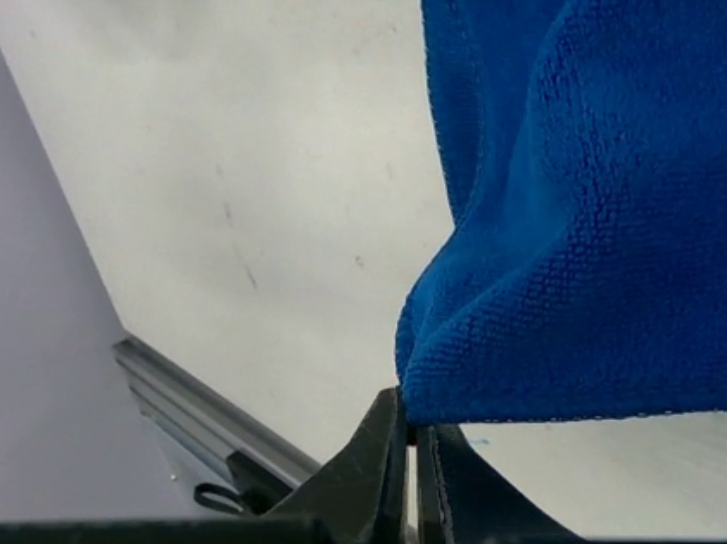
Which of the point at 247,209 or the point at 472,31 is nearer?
the point at 472,31

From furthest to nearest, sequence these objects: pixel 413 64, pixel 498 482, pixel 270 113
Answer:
pixel 270 113
pixel 413 64
pixel 498 482

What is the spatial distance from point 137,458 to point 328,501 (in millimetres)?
613

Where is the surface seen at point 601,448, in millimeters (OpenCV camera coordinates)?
(71, 53, 195)

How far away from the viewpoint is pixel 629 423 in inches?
7.20

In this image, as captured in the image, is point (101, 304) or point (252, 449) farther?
point (101, 304)

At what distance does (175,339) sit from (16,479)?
0.729 ft

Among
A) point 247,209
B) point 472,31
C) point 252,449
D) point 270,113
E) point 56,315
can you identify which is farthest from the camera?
point 56,315

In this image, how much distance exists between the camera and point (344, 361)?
11.79 inches

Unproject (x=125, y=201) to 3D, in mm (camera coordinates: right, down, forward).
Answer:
(-145, -42, 431)

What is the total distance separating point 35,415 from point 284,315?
35.3cm

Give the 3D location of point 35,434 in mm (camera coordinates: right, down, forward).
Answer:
(-272, 136, 576)

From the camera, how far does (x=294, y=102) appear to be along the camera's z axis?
0.799 feet

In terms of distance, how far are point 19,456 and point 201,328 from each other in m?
0.26

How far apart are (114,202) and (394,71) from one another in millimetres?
299

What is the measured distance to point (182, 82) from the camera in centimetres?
30.2

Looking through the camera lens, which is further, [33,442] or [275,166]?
[33,442]

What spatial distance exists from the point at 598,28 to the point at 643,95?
0.045 ft

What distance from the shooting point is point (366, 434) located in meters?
0.11

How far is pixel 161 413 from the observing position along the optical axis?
593mm

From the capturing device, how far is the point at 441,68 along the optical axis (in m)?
0.17

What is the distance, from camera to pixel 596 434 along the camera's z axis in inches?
7.67

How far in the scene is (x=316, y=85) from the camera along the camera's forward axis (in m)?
0.23
